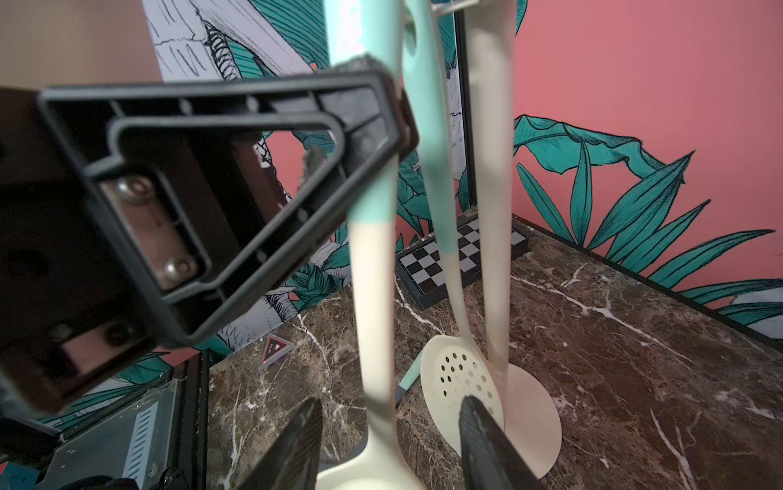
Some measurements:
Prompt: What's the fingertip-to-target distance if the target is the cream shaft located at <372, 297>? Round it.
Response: 4 cm.

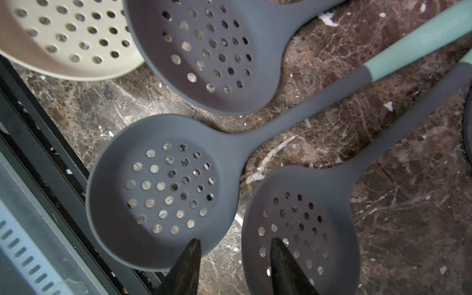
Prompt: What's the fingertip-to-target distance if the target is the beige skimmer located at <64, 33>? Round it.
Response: 18 cm.

